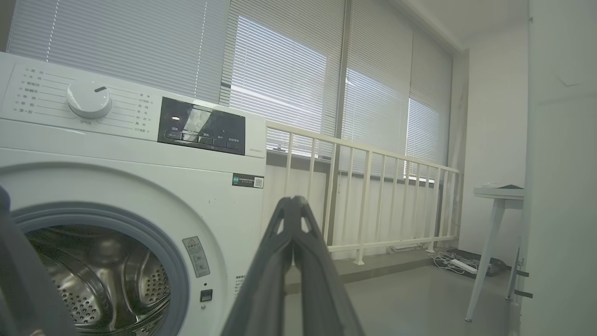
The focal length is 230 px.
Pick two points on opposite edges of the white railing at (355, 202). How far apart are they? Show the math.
Real span ≈ 77.7 cm
Edge pixels: (344, 250), (370, 146)
Apparent span = √((370 - 344)² + (250 - 146)²) = 107 px
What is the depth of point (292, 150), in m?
1.421
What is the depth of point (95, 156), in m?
0.326
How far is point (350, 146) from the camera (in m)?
1.585
